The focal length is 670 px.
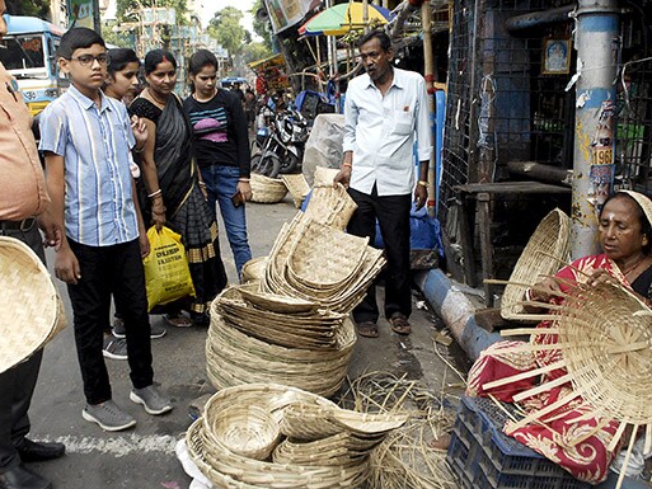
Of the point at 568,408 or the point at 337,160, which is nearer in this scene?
the point at 568,408

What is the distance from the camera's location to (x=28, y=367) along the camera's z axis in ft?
8.92

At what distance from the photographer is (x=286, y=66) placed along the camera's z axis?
22.4 meters

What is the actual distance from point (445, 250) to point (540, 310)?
2.19 meters

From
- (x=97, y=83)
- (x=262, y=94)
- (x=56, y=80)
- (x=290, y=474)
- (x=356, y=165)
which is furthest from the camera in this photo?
(x=262, y=94)

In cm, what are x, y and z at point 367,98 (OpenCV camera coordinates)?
(27, -96, 440)

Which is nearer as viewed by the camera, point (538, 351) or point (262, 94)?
point (538, 351)

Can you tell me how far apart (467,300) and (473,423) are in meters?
2.00

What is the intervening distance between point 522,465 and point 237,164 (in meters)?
2.95

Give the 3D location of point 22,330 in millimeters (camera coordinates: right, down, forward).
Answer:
(-1101, 313, 2383)

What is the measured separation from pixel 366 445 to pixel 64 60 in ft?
7.02

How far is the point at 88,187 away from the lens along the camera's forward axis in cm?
297

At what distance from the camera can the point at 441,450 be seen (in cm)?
302

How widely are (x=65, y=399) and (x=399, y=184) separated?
240cm

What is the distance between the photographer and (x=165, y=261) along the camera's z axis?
415cm

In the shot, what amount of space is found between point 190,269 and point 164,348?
0.54 m

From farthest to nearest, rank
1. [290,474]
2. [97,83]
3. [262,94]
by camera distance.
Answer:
1. [262,94]
2. [97,83]
3. [290,474]

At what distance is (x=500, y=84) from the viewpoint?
16.8 ft

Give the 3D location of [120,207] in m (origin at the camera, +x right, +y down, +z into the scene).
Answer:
(-0.95, -0.17, 3.06)

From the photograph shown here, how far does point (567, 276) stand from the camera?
2901 mm

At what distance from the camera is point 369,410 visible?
138 inches

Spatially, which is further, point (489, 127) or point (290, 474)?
point (489, 127)

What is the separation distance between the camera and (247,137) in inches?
182
